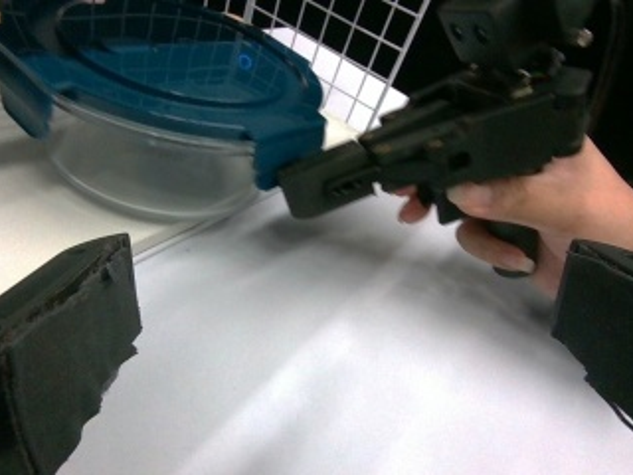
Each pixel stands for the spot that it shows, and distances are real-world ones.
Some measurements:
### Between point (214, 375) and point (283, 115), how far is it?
As the crow flies, point (283, 115) to point (214, 375) is 12.1 cm.

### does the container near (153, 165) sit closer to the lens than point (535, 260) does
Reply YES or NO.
YES

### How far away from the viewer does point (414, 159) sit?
Point (414, 159) is at a depth of 18.3 cm.

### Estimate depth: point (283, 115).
In this image, the depth of point (283, 115) is roughly 20.4 cm.

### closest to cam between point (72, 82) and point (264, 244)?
Checking point (72, 82) against point (264, 244), the one with less depth is point (72, 82).

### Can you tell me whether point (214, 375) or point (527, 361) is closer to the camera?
Between point (214, 375) and point (527, 361), the lens is nearest to point (214, 375).

